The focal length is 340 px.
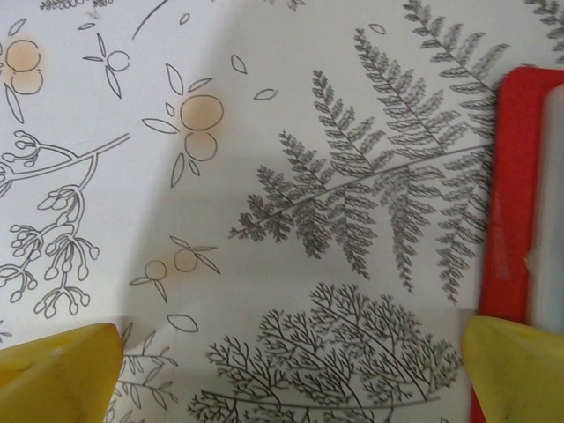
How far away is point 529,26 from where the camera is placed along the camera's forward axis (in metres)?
0.101

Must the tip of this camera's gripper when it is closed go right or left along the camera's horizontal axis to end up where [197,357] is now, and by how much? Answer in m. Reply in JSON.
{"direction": "left", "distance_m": 0.026}

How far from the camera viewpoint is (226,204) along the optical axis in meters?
0.099

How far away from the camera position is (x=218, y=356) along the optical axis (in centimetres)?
9.6

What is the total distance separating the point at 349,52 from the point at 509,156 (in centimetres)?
5.4

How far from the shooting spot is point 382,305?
0.097 metres

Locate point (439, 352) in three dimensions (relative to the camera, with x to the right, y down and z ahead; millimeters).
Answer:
(43, 39, 95)

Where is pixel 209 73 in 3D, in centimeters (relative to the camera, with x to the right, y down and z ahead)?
(-2.3, -4.1, 10.2)

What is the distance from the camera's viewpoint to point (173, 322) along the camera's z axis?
0.097 m

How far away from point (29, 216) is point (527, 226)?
14.2 centimetres

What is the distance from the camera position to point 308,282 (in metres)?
0.097

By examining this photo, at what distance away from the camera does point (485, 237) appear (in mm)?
97

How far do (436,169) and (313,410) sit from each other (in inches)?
3.02

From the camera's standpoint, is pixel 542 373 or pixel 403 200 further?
pixel 403 200

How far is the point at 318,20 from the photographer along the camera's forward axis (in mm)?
103

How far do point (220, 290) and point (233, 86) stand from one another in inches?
2.35

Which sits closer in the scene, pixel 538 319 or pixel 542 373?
pixel 542 373

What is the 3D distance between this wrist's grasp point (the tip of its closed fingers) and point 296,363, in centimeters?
0.9

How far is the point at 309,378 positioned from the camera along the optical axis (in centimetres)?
9.6

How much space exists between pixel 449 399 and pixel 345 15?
0.115 m

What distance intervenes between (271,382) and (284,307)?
0.021m

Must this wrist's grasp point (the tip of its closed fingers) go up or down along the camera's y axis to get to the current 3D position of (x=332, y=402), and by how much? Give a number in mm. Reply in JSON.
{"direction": "down", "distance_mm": 19}

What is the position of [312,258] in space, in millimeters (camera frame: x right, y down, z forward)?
(8, 13, 98)

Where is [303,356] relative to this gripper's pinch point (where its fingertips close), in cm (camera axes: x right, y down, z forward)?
(0.3, 0.6, 0.2)

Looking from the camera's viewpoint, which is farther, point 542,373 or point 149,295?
point 149,295
